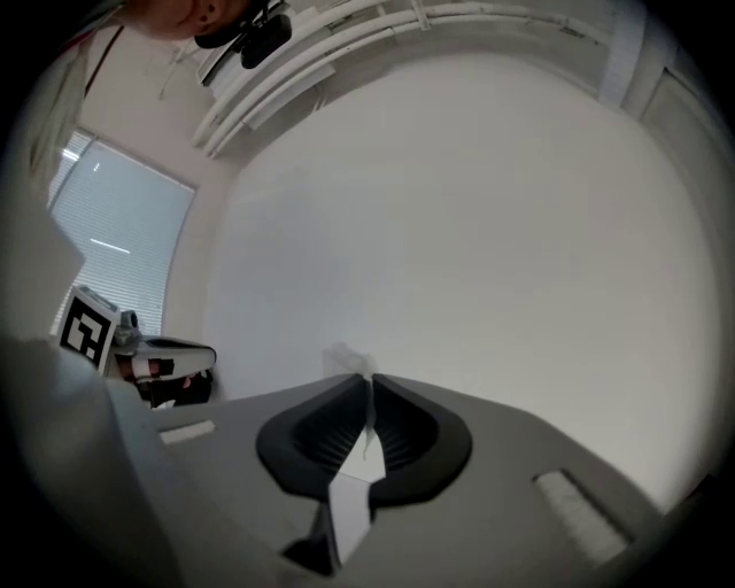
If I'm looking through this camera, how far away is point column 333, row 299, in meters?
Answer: I'd say 0.452 meters.
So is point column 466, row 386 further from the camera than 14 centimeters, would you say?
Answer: yes
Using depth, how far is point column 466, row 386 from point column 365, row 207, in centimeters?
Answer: Best guess: 50.6 centimeters.
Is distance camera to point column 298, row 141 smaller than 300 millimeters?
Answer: no
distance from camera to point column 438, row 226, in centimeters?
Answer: Roughly 36.9 centimeters from the viewpoint.
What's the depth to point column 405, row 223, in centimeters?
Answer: It's roughly 40.5 centimeters from the lens.
